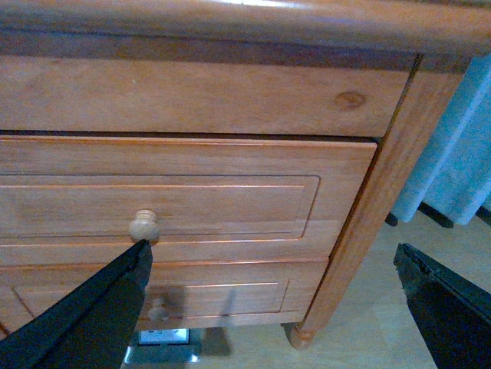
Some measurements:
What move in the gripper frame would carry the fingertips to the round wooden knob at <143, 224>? 9.3cm to the left; 8.3cm down; 12.7cm forward
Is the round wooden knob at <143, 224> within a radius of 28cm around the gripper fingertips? yes
